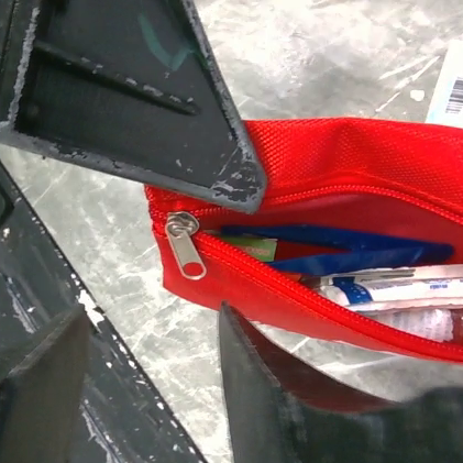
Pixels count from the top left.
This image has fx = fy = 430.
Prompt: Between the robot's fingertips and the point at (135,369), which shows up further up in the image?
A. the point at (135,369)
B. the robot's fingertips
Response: B

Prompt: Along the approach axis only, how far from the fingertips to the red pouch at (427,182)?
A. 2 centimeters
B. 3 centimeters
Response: A

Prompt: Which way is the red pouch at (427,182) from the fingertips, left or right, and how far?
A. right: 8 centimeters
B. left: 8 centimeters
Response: A

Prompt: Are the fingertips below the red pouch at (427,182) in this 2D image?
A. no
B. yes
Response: B

